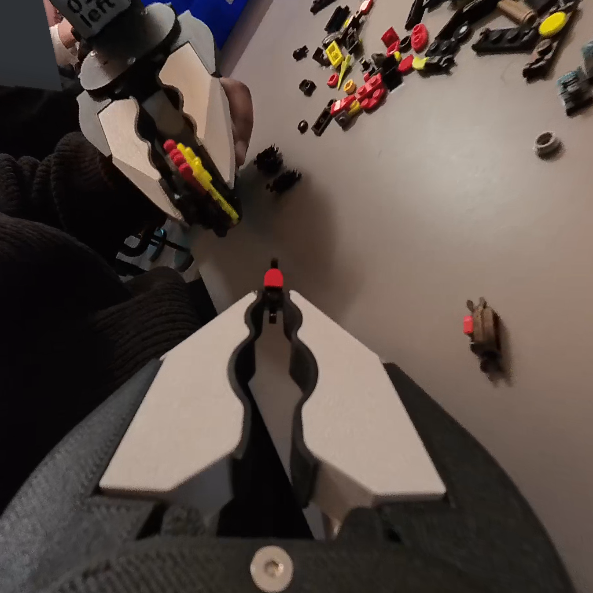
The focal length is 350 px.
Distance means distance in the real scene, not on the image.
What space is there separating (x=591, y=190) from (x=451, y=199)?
0.048 m

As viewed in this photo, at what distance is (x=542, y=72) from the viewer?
157 mm

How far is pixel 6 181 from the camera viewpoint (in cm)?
33.6

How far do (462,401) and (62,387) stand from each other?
8.03 inches

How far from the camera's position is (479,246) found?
14.9cm

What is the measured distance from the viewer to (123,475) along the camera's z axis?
0.061m

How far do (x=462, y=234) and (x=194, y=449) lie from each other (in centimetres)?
13.8

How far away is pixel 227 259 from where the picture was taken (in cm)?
29.0

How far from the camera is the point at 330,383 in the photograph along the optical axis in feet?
0.284

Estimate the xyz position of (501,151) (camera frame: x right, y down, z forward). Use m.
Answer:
(0.084, -0.058, 0.158)

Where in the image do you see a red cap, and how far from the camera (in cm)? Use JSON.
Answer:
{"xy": [273, 279], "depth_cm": 14.8}

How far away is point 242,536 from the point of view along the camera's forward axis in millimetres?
172

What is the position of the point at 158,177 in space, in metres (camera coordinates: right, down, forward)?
(-0.070, -0.058, 0.178)

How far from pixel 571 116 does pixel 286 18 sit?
31.4cm

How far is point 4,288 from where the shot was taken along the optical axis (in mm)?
188
